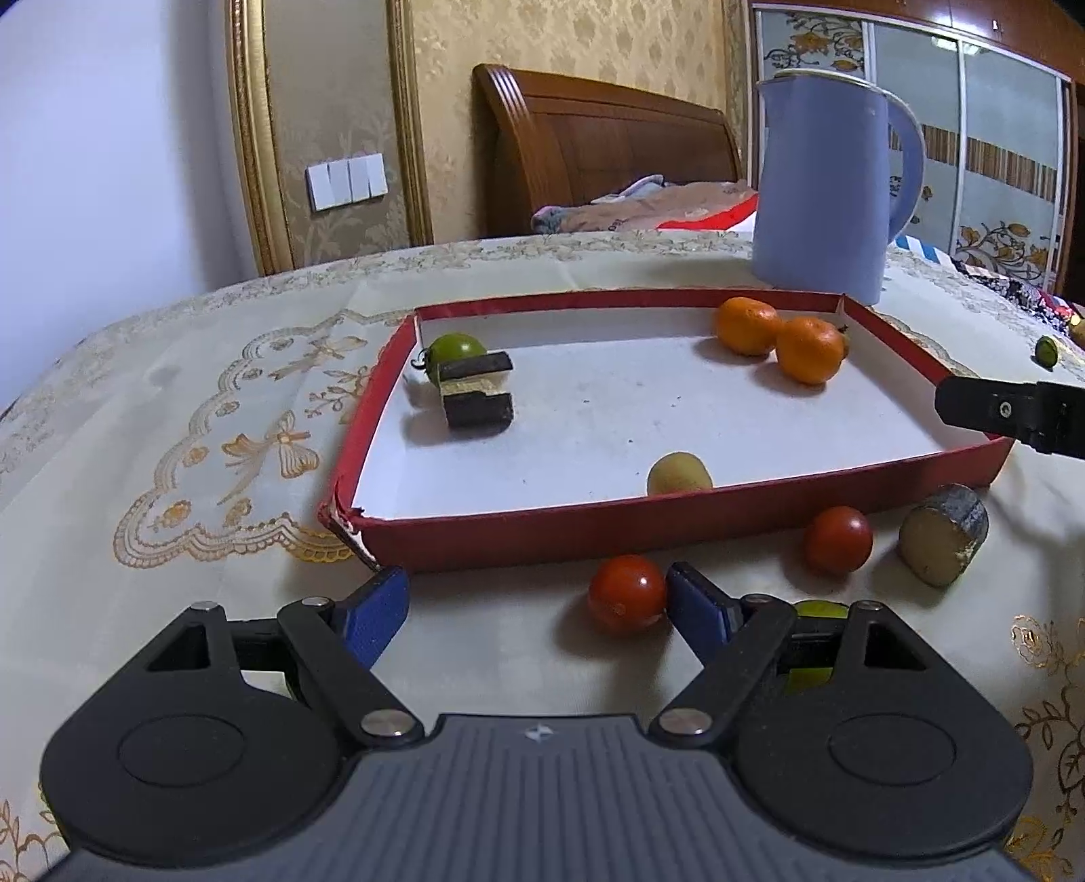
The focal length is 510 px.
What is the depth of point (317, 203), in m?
0.811
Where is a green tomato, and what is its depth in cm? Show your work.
Position in the image: (449, 347)
Opposite edges: (424, 369), (474, 338)
Size in pixels = √((474 − 424)² + (369 − 338)²) = 59 px
Actual size ≈ 3.2 cm
Depth = focal length × actual size ÷ size in pixels = 510 × 3.2 ÷ 59 = 27.7 cm
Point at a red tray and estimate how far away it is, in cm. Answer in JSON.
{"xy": [604, 366], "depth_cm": 30.6}
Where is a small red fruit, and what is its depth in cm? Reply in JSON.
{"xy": [838, 543], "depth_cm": 15.8}
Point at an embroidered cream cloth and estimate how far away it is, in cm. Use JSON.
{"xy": [167, 461], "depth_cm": 24.8}
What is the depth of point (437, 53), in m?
0.907
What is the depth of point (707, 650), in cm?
10.7
